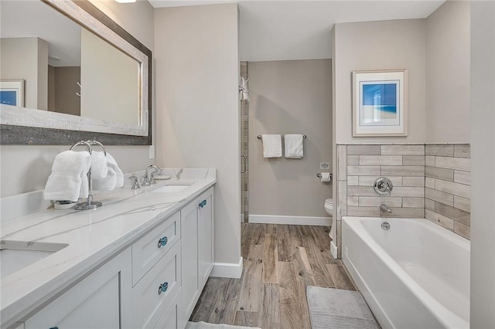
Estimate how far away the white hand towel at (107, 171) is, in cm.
123.8
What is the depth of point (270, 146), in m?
3.584
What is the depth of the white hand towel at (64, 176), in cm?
105.0
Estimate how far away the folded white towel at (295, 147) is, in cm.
354.3
